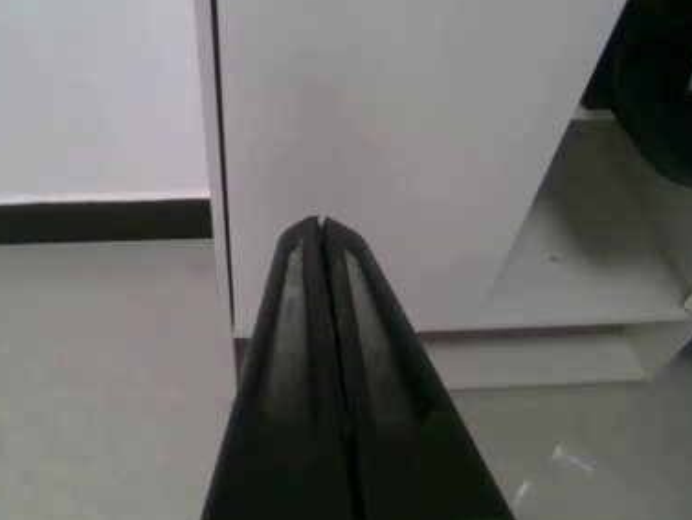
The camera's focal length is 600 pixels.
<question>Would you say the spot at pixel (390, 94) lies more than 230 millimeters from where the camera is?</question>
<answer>yes</answer>
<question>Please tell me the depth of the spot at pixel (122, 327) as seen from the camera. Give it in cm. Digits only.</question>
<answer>61.7</answer>
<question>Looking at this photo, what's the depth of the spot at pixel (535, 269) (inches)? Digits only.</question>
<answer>22.6</answer>
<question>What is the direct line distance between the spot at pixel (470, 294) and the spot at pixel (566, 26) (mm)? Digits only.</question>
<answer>224</answer>
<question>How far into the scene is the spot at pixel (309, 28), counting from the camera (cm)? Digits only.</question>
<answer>30.4</answer>
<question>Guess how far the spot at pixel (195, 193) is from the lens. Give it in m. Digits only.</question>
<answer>0.663</answer>
